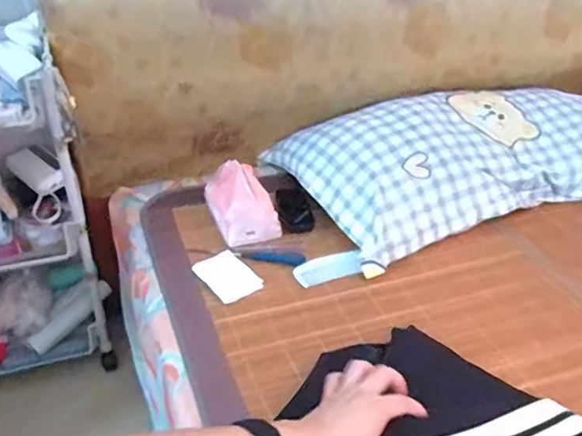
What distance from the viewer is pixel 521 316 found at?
2.547 feet

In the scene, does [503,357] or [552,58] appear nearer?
[503,357]

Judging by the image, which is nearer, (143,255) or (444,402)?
(444,402)

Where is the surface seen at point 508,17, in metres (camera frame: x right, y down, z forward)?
(0.388, -0.360, 1.033)

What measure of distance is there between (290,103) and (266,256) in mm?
301

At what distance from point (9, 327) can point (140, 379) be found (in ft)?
0.94

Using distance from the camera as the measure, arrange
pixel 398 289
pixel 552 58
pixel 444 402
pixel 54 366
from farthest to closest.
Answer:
pixel 552 58
pixel 54 366
pixel 398 289
pixel 444 402

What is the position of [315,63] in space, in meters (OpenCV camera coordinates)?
(0.039, -0.261, 0.926)

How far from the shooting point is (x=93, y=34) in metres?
0.76

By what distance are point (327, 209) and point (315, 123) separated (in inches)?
7.90

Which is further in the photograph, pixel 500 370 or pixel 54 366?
pixel 54 366

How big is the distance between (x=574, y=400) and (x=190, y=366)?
0.46 meters

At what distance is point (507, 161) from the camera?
96.4 cm

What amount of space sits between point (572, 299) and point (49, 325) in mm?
854

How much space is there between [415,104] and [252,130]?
0.975ft

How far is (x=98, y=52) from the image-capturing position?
78.0 cm

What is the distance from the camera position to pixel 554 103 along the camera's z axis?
109.8 cm

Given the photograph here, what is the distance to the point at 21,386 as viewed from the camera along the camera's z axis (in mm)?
956

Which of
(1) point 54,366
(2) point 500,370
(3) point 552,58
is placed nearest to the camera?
(2) point 500,370

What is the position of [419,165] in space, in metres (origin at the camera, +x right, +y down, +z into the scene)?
(0.204, -0.084, 0.898)

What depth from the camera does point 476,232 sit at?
91.5 cm

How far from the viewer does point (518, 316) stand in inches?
30.58

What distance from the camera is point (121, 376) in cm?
99.6
